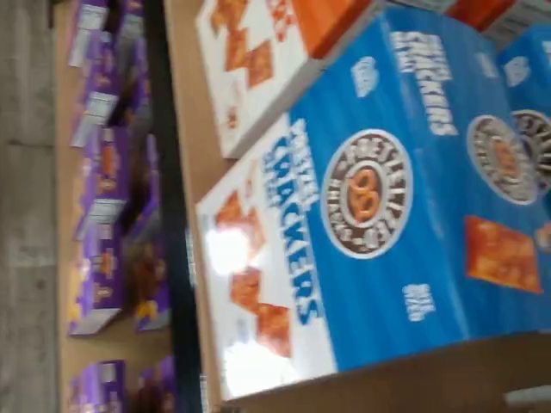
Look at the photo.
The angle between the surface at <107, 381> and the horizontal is 2°.
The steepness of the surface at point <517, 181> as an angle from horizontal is 4°.
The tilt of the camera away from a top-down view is 38°.
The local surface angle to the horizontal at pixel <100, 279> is 2°.
